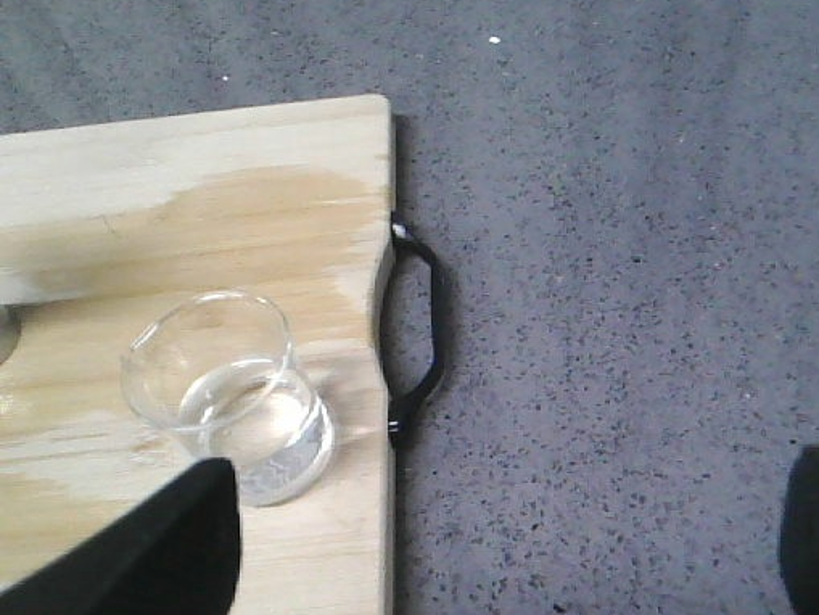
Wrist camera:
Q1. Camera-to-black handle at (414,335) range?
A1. From the lens, the black handle at (414,335) is about 0.327 meters away.

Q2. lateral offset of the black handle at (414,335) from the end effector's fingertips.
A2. With respect to the gripper tips, the lateral displacement of the black handle at (414,335) is 0.042 meters left.

